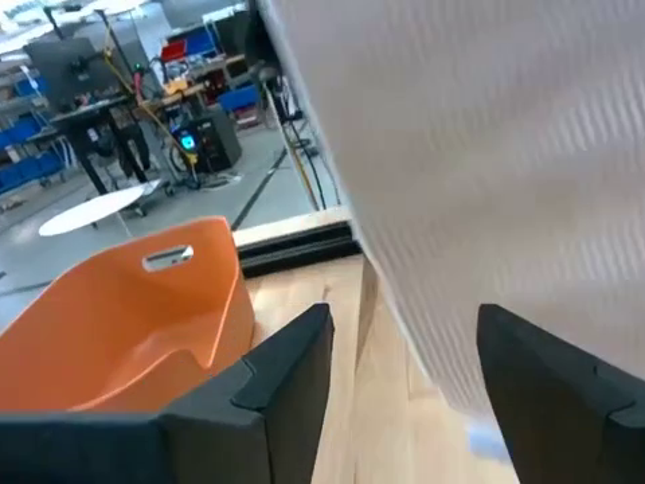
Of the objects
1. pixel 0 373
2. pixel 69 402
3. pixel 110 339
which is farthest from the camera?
pixel 110 339

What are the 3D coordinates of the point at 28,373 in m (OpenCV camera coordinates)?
(-0.249, 0.112, 0.394)

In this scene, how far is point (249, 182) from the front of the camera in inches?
154.34

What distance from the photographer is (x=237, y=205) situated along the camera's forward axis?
11.421 feet

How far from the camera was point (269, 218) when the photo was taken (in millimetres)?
3010

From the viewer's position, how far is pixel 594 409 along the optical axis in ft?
0.184

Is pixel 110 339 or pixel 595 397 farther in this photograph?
pixel 110 339

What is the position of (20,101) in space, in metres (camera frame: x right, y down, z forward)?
(-3.057, -1.432, 4.747)

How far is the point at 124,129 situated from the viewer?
160.72 inches

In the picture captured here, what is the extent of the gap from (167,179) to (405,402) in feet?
14.300

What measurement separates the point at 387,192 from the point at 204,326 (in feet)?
1.395

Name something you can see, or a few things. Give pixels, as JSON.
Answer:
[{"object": "bandage", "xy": [511, 175]}]

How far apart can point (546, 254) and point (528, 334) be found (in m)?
0.061

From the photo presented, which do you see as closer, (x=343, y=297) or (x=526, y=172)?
(x=526, y=172)

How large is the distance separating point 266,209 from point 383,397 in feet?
9.504

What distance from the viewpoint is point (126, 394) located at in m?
0.263

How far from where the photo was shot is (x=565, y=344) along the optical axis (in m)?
0.076

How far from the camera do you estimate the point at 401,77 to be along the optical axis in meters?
0.123
